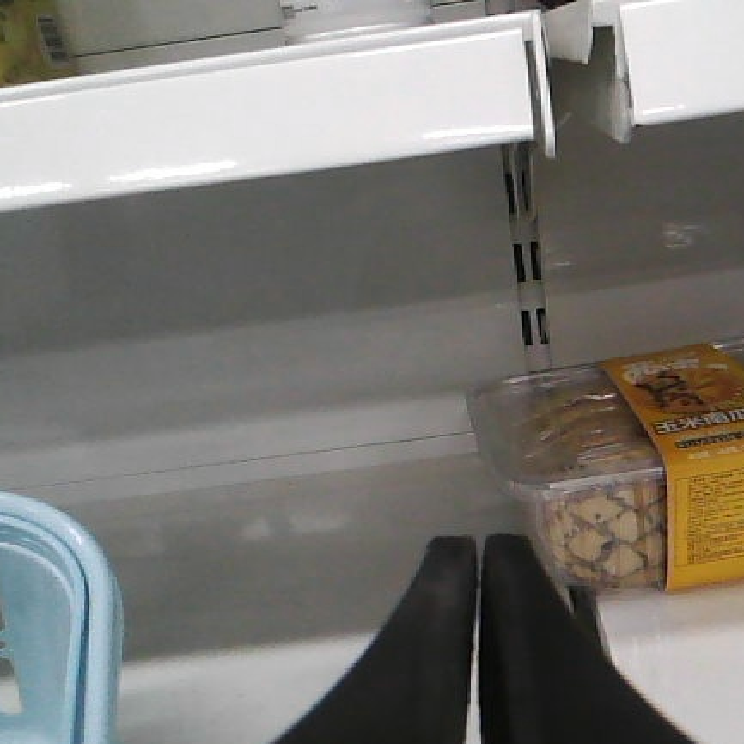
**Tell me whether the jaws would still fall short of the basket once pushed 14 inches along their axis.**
Nope

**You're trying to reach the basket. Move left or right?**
Left

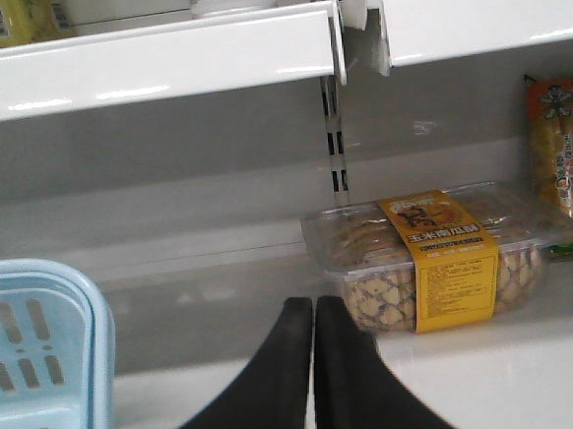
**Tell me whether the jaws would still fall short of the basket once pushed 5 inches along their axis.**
Yep

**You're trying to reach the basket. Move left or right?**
Left

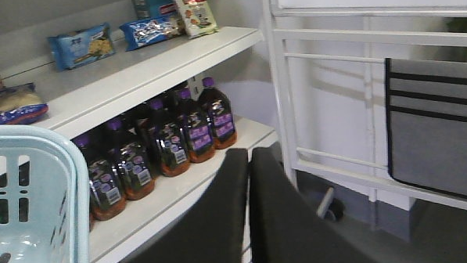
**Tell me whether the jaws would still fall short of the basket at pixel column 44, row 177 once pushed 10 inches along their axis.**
Nope

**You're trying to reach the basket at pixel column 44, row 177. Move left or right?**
Left

